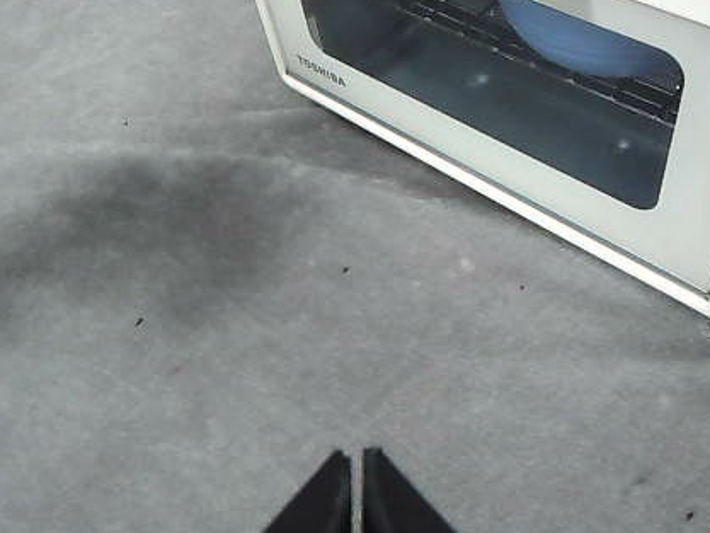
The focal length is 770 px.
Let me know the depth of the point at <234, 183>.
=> roughly 49.6 centimetres
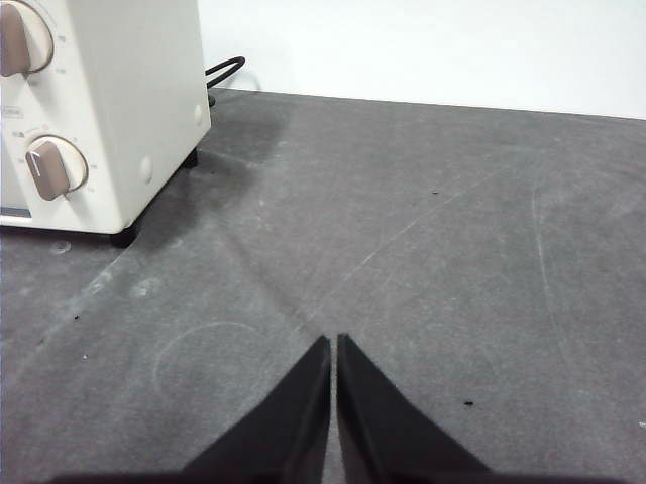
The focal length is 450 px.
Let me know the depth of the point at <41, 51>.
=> roughly 24.5 centimetres
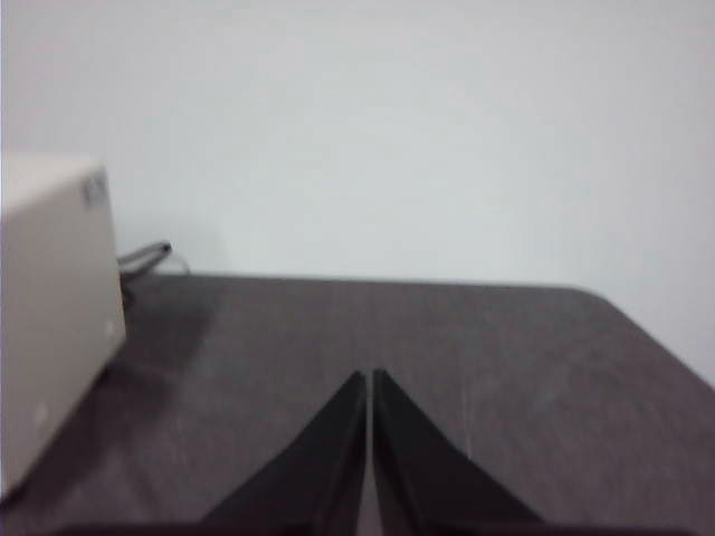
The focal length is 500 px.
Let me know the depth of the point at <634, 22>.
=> roughly 62.9 centimetres
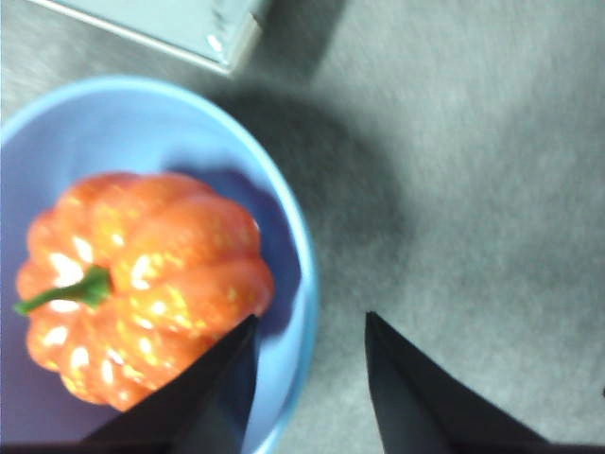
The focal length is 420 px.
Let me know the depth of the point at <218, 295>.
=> roughly 12.5 centimetres
